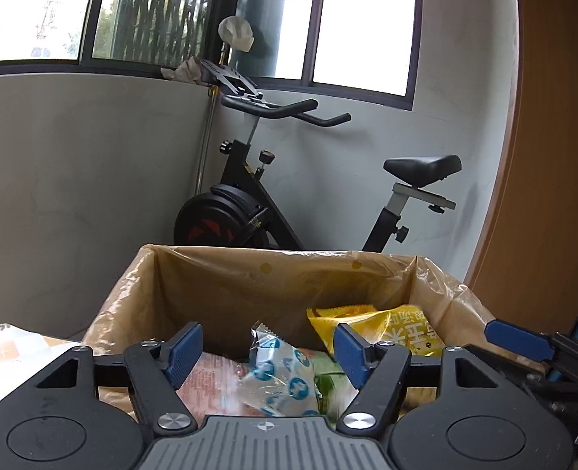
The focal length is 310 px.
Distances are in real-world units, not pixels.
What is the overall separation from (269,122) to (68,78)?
2.817 feet

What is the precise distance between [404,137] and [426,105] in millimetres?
161

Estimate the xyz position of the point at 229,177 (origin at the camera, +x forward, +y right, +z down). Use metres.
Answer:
(1.157, -0.221, -0.218)

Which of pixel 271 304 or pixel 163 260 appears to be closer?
pixel 163 260

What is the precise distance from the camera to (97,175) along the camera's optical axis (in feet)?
3.19

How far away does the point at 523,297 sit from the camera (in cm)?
52.9

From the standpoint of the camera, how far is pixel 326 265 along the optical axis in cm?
30.5

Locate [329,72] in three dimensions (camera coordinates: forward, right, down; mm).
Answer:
(1320, 198, -761)

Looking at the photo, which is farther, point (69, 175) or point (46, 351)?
point (69, 175)

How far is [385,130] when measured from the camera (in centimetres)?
113.0

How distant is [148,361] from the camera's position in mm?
83

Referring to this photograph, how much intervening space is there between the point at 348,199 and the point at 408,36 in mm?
802

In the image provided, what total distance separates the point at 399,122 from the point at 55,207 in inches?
50.37

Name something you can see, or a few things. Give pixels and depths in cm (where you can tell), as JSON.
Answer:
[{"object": "yellow packet", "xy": [393, 327], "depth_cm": 22.8}, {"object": "exercise bike", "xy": [256, 204], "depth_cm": 114.7}, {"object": "clear plastic bag", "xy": [231, 284]}, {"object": "wooden panel", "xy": [558, 138]}, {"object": "patterned cloth", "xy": [0, 361]}, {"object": "pink packet", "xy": [217, 389]}]

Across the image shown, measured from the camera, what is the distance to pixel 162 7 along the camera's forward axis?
1.18 metres

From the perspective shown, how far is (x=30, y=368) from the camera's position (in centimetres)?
30.9

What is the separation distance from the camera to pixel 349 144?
120.5cm

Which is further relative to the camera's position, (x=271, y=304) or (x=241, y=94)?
(x=241, y=94)
